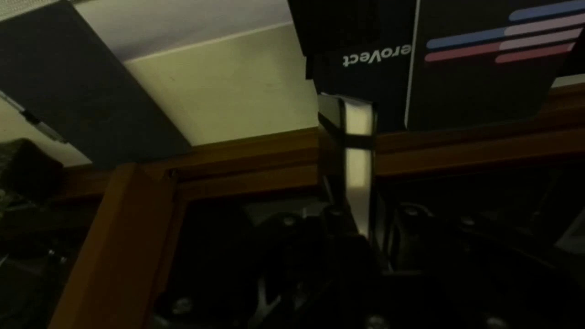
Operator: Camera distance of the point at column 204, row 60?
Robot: 34 centimeters
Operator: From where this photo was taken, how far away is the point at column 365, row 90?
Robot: 34 centimeters
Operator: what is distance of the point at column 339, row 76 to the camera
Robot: 33 centimeters
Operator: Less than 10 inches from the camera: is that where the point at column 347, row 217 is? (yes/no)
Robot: yes
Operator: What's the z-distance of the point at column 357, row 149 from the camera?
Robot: 15 centimeters
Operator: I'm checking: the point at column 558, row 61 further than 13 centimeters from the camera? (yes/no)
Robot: yes
